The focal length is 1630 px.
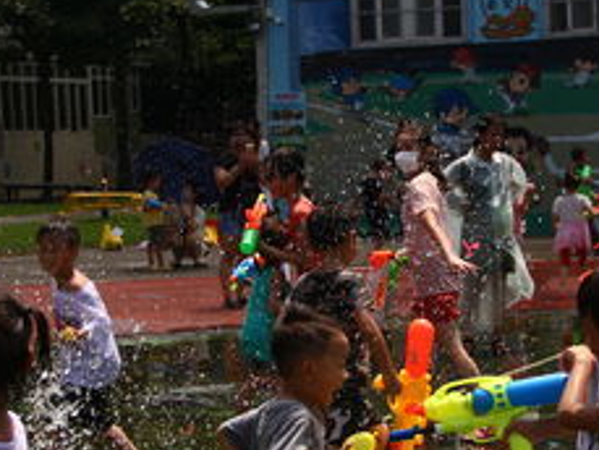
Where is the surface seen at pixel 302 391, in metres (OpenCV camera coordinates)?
(0.01, 0.50, 4.91)

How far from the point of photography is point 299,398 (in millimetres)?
4932

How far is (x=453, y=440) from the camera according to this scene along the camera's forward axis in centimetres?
957

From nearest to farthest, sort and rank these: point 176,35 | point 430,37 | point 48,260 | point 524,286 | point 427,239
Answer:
1. point 48,260
2. point 427,239
3. point 524,286
4. point 430,37
5. point 176,35

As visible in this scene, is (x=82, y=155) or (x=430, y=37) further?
(x=82, y=155)

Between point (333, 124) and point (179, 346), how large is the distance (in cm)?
1512

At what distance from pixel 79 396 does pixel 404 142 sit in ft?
13.3

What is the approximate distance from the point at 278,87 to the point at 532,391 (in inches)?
1000

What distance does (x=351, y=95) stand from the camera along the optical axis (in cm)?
2920

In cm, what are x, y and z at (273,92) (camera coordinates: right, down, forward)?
(-47, -240, 2985)

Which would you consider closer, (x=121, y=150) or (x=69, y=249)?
(x=69, y=249)

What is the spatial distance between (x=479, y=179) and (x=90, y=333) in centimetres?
500

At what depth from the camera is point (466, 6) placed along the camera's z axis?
2817 cm

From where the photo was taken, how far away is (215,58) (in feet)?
157

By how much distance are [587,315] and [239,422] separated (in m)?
1.19

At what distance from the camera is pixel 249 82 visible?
47019 millimetres

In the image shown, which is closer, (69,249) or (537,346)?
(69,249)

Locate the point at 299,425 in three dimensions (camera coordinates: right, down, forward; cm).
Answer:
(0, 59, 482)

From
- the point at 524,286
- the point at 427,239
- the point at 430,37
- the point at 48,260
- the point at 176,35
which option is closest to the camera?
the point at 48,260

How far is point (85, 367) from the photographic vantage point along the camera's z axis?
8446 mm

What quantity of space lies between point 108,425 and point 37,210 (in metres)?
29.2

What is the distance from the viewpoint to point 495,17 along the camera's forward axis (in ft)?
91.8

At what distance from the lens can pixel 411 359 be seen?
5243 mm
